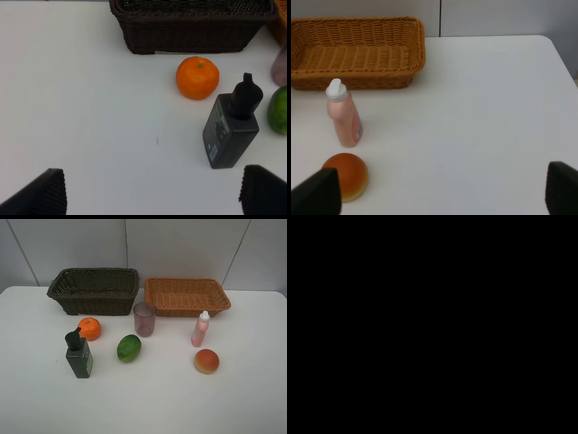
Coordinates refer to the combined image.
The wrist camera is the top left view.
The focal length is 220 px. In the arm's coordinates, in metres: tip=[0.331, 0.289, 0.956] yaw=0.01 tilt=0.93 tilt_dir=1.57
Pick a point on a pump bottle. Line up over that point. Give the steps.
Pump bottle: pixel (230, 130)
Where the gripper would land: (138, 214)
Gap right in the image ≈ 0.106 m
Gap up in the image ≈ 0.081 m
Image right, in the arm's axes = (cos(yaw), sin(yaw)) = (cos(0.01), sin(0.01)) = (1.000, 0.010)
Image up, in the arm's axes = (-sin(yaw), cos(yaw)) = (-0.010, 1.000)
Move = gap right × image right + gap up × image up = 0.106 × (1.000, 0.010) + 0.081 × (-0.010, 1.000) = (0.105, 0.082) m
Goal = tip + move = (0.331, 0.289) + (0.105, 0.082) = (0.436, 0.371) m
Distance to move = √(0.105² + 0.082²) = 0.133 m
Lined up before moving (within 0.02 m)? 0.133 ≥ 0.02, so no
